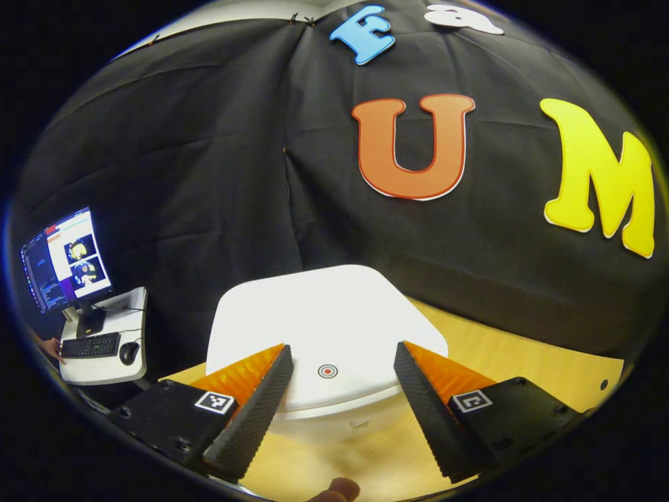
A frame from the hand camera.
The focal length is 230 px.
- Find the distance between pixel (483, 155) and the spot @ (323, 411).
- roughly 473 mm
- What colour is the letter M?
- The letter M is yellow.
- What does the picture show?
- It shows a fisheye view past two gripper jaws towards a white object with a rounded top, in front of a black fabric backdrop with large colourful letters on it.
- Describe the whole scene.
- A gripper with black and orange jaws points at a smooth white object with a small round mark on it, standing on a light wooden surface. Behind it hangs black fabric decorated with large colourful letters, including a U and an M. On the left, a computer screen, keyboard and mouse sit on a small white table, with part of a hand at the edge.
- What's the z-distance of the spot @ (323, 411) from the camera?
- roughly 106 mm
